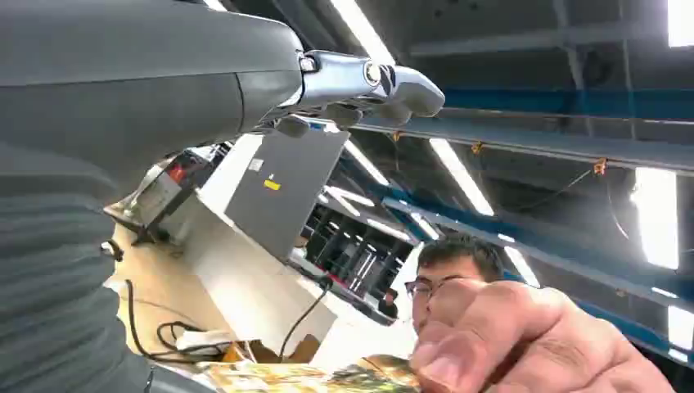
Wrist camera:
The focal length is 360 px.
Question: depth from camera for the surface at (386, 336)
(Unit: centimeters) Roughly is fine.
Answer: 57 centimeters

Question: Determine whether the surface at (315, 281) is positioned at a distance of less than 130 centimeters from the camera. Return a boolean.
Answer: true

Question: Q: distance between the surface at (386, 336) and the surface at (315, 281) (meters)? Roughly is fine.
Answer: 0.15 meters

